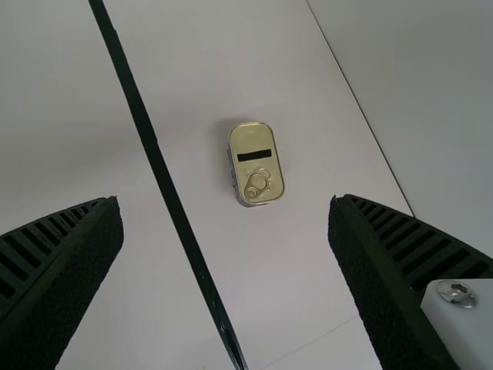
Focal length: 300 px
Prompt: How broad is the tin at (252, 145)? Reply in plain English.
Response: Just about 59 millimeters.

Prompt: How long is the tin at (252, 145) from one end to the other? Reply in plain English.
Response: Best guess, 102 millimeters.

